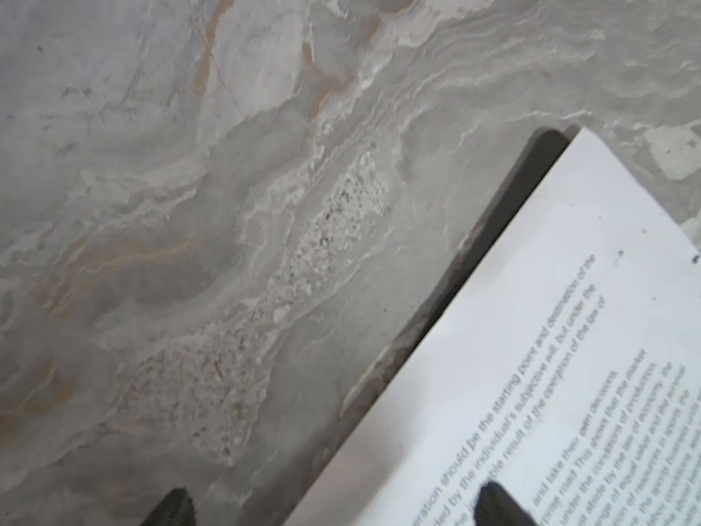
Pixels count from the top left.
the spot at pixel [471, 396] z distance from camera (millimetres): 125
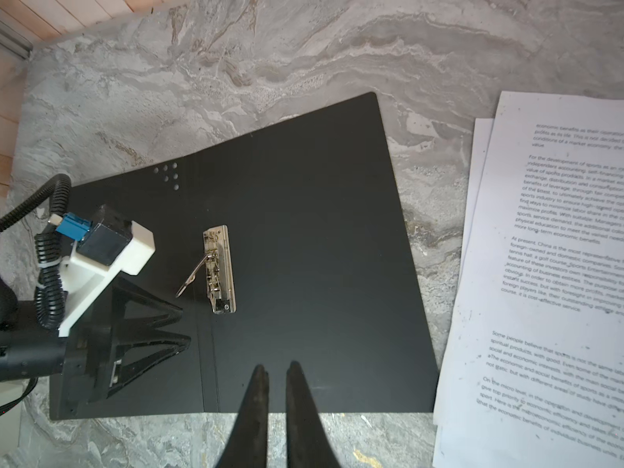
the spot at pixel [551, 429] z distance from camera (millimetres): 249
